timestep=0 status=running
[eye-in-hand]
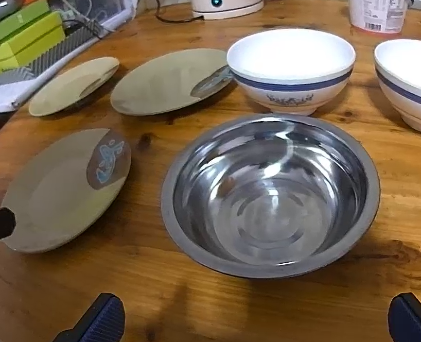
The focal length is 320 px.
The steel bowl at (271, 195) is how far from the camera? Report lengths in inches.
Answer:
8.5 inches
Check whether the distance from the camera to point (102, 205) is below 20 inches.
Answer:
yes
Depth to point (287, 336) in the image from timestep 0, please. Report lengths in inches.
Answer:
5.8 inches
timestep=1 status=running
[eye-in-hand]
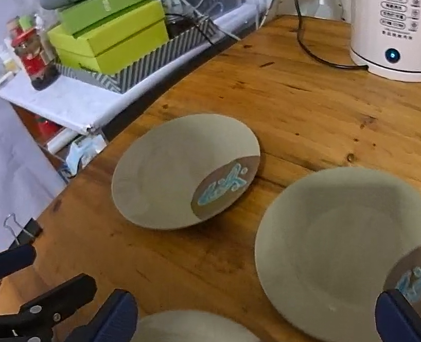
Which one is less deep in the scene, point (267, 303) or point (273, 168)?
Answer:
point (267, 303)
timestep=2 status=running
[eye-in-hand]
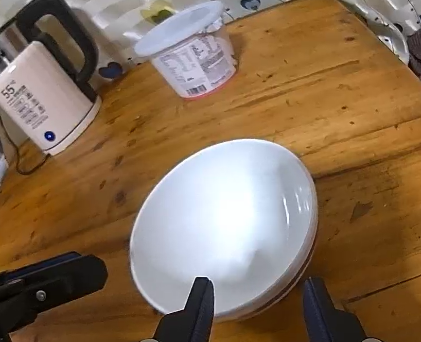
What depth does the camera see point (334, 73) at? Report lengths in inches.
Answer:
11.7 inches
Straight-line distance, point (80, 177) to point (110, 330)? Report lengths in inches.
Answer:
9.3 inches
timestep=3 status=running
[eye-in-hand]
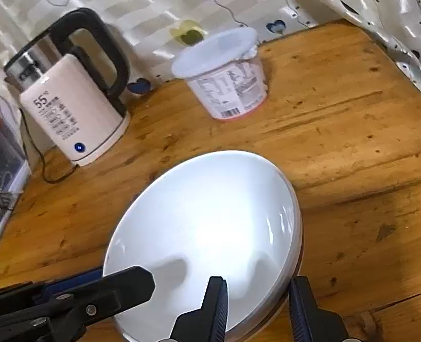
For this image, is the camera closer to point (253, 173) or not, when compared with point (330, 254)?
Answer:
yes
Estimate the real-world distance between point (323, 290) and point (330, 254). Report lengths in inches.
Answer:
1.1 inches
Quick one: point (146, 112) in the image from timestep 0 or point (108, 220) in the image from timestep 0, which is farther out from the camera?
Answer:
point (146, 112) in the image from timestep 0
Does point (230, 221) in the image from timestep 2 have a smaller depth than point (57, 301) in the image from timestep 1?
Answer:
no
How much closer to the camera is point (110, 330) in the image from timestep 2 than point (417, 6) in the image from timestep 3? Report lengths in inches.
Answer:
8.8 inches
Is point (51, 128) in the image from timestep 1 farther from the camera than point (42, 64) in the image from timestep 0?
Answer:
yes
